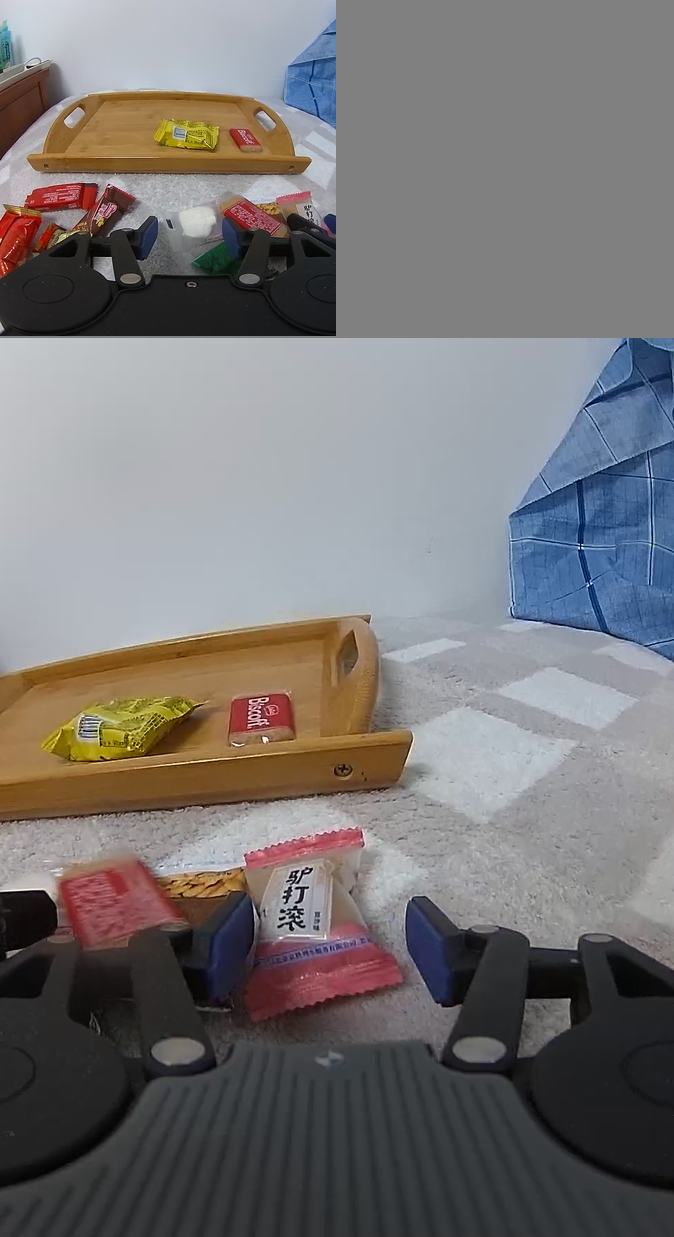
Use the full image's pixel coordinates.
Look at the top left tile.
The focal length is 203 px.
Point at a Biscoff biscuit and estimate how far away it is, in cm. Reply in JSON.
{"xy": [245, 140], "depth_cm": 28.7}
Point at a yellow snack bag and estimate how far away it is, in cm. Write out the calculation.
Position in the image: (188, 134)
Edges: (155, 131), (218, 137)
Span in pixels = sqrt((218 - 155)**2 + (137 - 131)**2) = 63 px
Physical span ~ 8.6 cm
Depth = focal length * physical span / span in pixels = 203 * 8.6 / 63 = 27.7 cm
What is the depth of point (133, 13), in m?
0.46
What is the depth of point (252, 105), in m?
0.39
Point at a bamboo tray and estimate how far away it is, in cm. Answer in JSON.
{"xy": [165, 163], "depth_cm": 22.9}
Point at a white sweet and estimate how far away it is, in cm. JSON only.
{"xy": [196, 222], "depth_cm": 19.4}
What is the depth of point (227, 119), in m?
0.36
